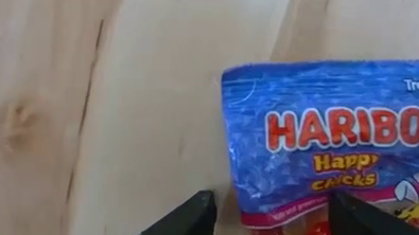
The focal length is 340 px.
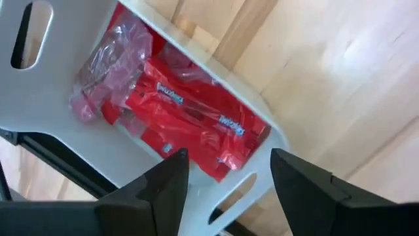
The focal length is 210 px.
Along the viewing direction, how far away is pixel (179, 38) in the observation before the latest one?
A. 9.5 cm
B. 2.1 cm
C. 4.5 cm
A
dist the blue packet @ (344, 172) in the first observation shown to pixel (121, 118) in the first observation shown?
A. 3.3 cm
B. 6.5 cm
B
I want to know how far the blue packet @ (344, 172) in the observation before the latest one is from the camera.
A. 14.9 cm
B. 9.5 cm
B
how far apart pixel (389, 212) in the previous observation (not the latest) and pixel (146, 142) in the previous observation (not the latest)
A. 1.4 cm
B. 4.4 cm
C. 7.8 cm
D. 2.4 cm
C
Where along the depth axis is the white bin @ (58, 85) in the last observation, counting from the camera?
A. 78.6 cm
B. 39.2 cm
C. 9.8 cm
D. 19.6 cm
D
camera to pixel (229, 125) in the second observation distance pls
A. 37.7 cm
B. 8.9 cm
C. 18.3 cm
C
